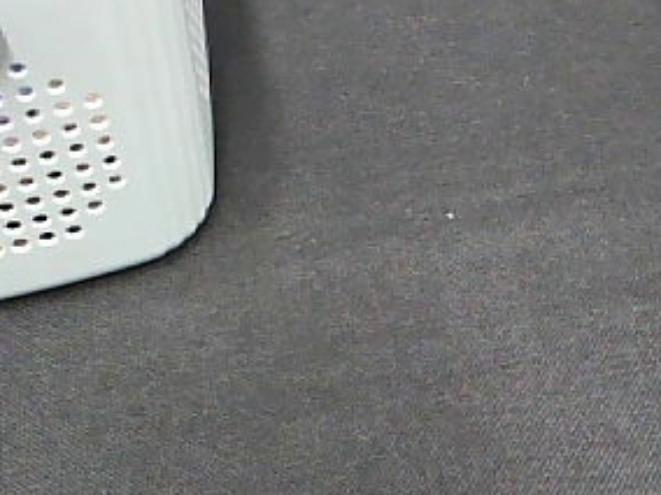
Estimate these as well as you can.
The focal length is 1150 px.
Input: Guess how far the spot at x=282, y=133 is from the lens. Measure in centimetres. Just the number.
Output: 53.3
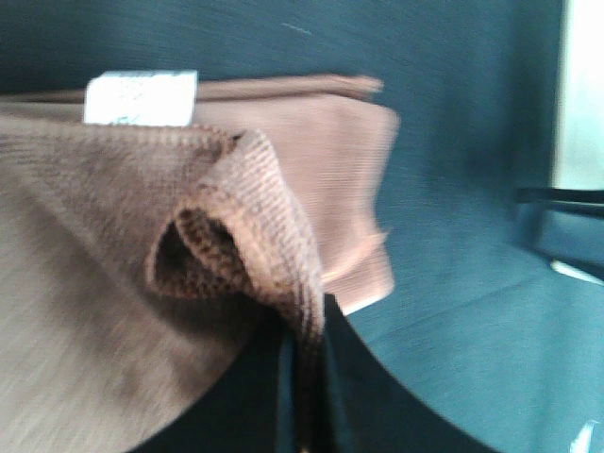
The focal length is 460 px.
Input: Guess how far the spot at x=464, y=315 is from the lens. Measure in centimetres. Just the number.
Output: 35.2
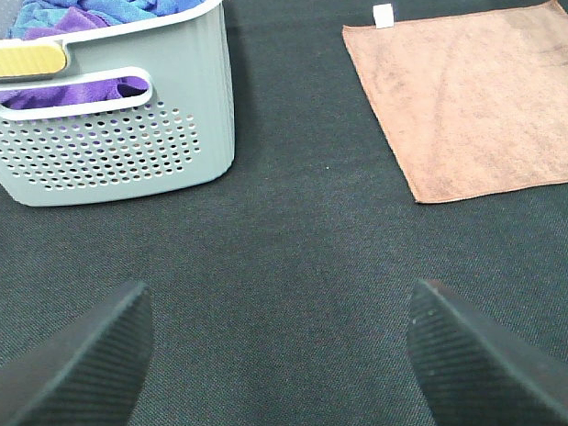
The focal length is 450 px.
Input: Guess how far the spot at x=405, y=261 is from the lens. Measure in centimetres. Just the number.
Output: 41.6
